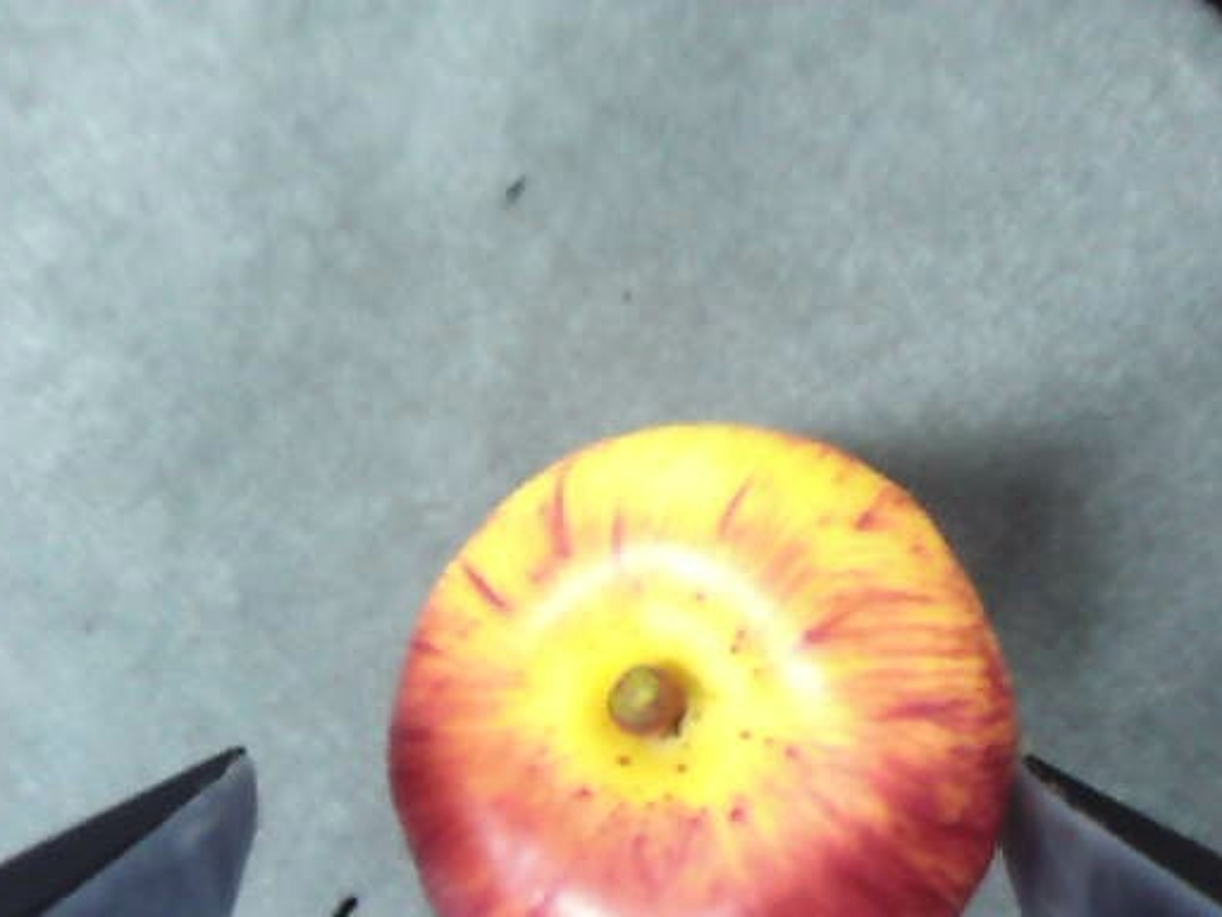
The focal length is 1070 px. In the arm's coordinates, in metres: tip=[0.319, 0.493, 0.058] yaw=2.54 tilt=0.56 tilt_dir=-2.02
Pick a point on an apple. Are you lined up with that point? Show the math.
Apple: pixel (700, 736)
Going straight down, the gripper lands at: (638, 777)
Error right in the picture: about 0.009 m
Error up in the picture: about 0.004 m
Picture right, in the arm's axes = (cos(yaw), sin(yaw)) = (cos(2.54), sin(2.54)) = (-0.824, 0.566)
Picture up, in the arm's axes = (-sin(yaw), cos(yaw)) = (-0.566, -0.824)
Move = error right * picture right + error up * picture up = 0.009 * (-0.824, 0.566) + 0.004 * (-0.566, -0.824) = (-0.010, 0.002) m
Goal = tip + move = (0.319, 0.493) + (-0.010, 0.002) = (0.309, 0.495) m
Distance to move = sqrt((-0.010)^2 + 0.002^2) = 0.010 m
Lined up (within 0.02 m)? 0.010 < 0.02, so yes
